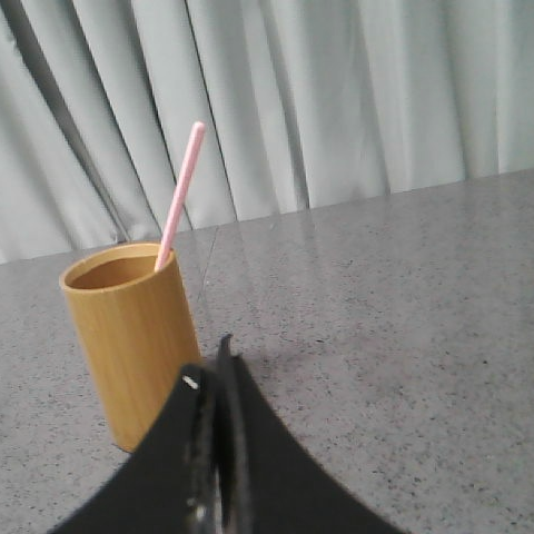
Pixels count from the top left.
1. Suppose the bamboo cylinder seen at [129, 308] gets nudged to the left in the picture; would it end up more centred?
no
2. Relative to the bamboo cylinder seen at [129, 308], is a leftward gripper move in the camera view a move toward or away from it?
toward
